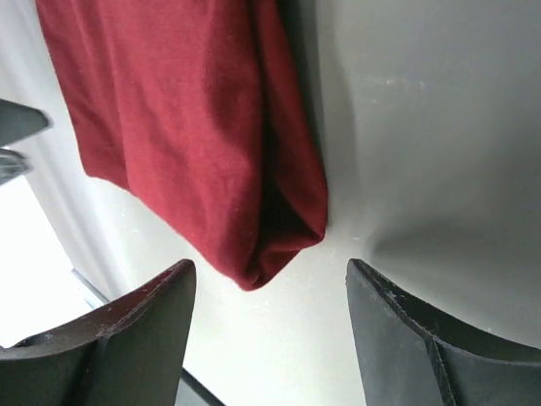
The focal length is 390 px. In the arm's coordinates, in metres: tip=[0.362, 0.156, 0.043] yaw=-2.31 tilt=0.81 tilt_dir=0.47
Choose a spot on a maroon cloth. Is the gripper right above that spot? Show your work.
Maroon cloth: at (174, 67)
Going straight down, the gripper lands at: (290, 251)
Gap right in the picture ≈ -0.057 m
Gap up in the picture ≈ 0.063 m
Picture right, in the arm's axes = (cos(yaw), sin(yaw)) = (cos(-2.31), sin(-2.31)) = (-0.674, -0.739)
Picture up, in the arm's axes = (-sin(yaw), cos(yaw)) = (0.739, -0.674)
Move = gap right × picture right + gap up × picture up = -0.057 × (-0.674, -0.739) + 0.063 × (0.739, -0.674) = (0.085, 0.000) m
Target = tip + move = (0.362, 0.156) + (0.085, 0.000) = (0.447, 0.156) m
Distance to move = √(0.085² + 0.000²) = 0.085 m
Lined up (within 0.02 m)? 0.085 ≥ 0.02, so no
